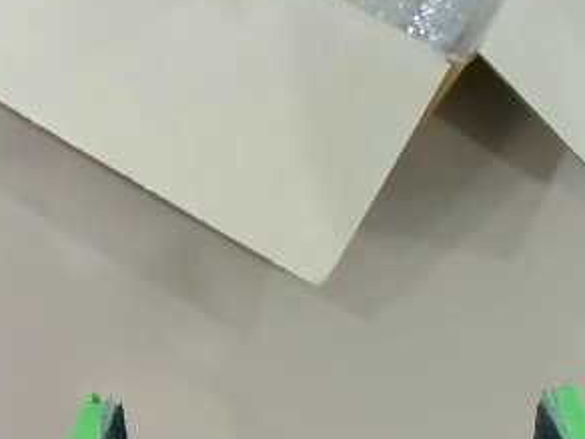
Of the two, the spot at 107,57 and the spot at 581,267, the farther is the spot at 581,267.
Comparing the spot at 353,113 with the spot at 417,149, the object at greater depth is the spot at 417,149.
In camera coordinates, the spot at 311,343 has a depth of 40.3 cm.
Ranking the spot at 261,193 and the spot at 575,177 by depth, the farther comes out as the spot at 575,177.
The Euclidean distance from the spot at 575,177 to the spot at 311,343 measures 19.4 cm.
